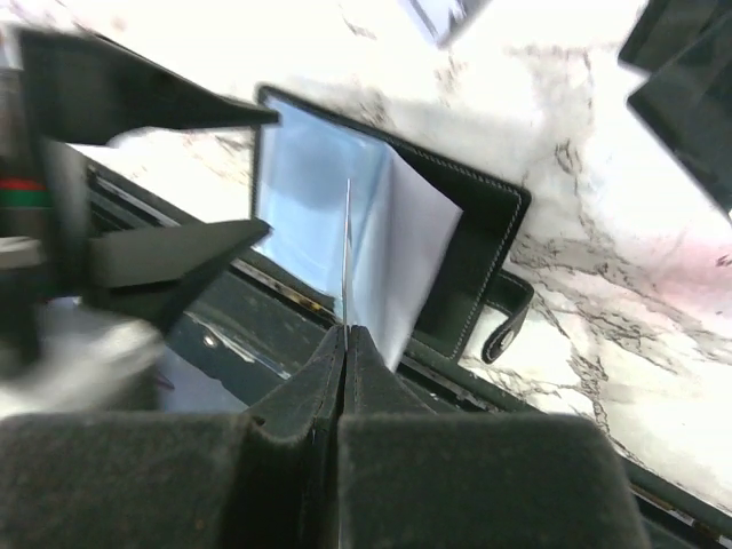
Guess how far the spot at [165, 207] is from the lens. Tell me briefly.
It's 349 mm away.

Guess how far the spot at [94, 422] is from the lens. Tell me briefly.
It's 34 mm away.

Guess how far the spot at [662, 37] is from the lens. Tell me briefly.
It's 148 mm away.

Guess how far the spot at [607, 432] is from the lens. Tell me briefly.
It's 217 mm away.

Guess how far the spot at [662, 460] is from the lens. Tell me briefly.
It's 207 mm away.

